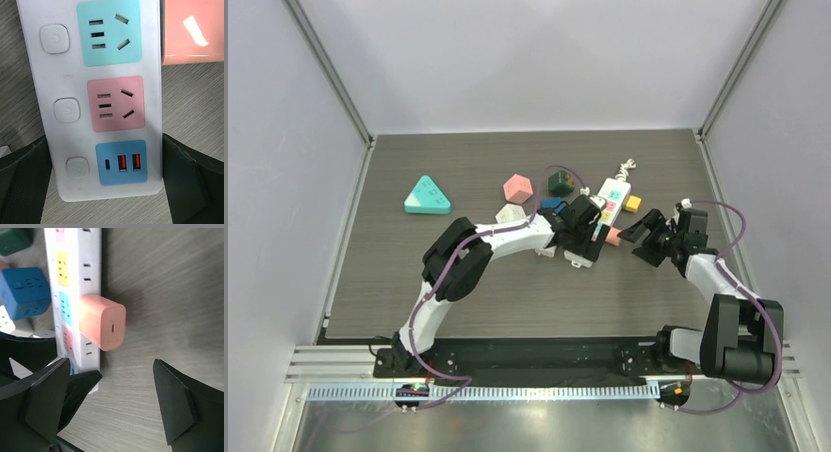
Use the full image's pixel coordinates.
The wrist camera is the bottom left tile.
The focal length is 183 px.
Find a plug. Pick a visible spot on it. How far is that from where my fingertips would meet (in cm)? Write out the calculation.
Where the fingertips would meet: at (110, 361), depth: about 14.9 cm
Plug: at (102, 321), depth: about 15.5 cm
Forward = object depth - fingertip depth = 15.5 - 14.9 = 0.6 cm
Right of the fingertips: about -0.7 cm
Down from the fingertips: about -3.3 cm
Distance = sqrt(forward^2 + right^2 + down^2) = sqrt(0.6^2 + (-0.7)^2 + (-3.3)^2) = 3.4 cm
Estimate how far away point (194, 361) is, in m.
0.16
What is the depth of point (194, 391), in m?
0.08
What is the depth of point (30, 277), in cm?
28.1
